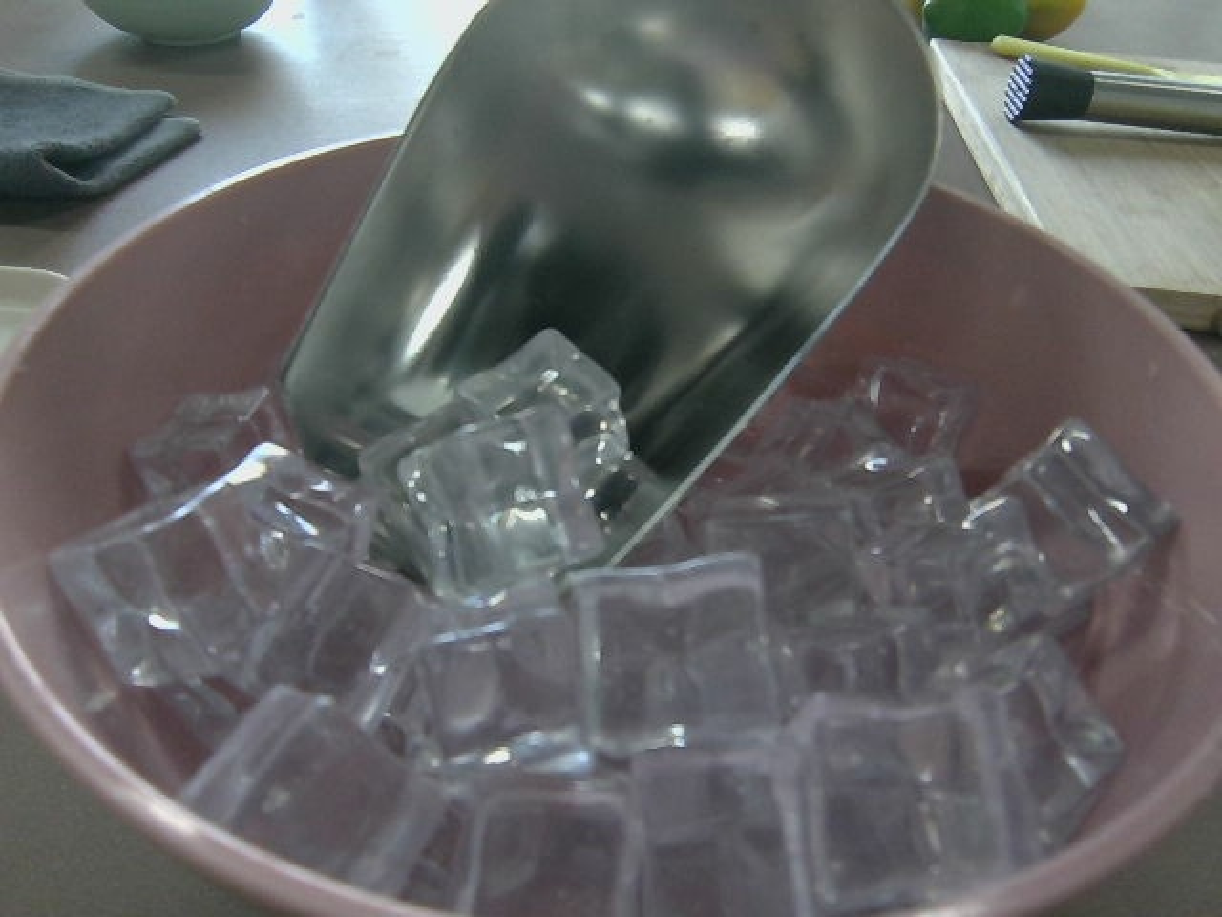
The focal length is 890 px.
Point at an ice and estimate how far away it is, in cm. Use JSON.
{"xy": [298, 782], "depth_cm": 9.6}
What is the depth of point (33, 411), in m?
0.141
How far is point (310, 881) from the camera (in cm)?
7.9
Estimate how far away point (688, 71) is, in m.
0.195
